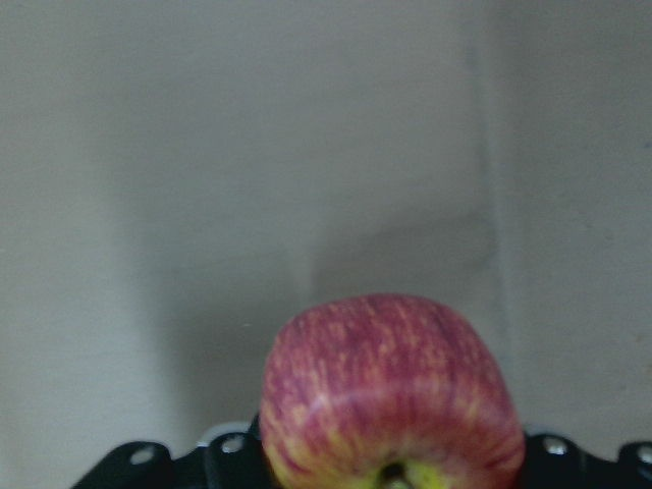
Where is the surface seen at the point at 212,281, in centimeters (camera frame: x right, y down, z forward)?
(-5.3, 1.6, 20.6)

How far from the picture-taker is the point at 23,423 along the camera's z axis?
0.22 meters

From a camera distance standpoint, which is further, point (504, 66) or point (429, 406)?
point (504, 66)

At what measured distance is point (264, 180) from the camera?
0.650 ft

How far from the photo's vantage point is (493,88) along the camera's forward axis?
189mm

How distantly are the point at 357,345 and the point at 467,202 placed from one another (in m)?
0.11

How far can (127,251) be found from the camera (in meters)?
0.21

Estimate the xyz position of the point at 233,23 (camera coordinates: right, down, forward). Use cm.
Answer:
(-4.0, -8.8, 18.9)

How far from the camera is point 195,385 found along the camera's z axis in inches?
8.38

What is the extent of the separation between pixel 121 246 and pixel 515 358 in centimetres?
17.6

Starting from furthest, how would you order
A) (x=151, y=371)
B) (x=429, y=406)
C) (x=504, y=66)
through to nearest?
(x=151, y=371) → (x=504, y=66) → (x=429, y=406)

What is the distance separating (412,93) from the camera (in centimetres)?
19.0

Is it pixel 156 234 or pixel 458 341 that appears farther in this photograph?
pixel 156 234

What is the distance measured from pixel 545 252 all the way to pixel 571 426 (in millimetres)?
78

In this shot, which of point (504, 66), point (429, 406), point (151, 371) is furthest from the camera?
point (151, 371)

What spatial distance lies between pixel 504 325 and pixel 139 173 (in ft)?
0.55

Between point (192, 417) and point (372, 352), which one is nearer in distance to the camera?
point (372, 352)

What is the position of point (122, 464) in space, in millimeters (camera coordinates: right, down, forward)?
(-46, 48, 103)

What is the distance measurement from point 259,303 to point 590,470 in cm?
13.8

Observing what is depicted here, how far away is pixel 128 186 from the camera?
0.20 m

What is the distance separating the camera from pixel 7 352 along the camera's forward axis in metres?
0.21

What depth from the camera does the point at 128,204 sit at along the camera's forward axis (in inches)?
7.97

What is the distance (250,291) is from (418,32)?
0.415 ft
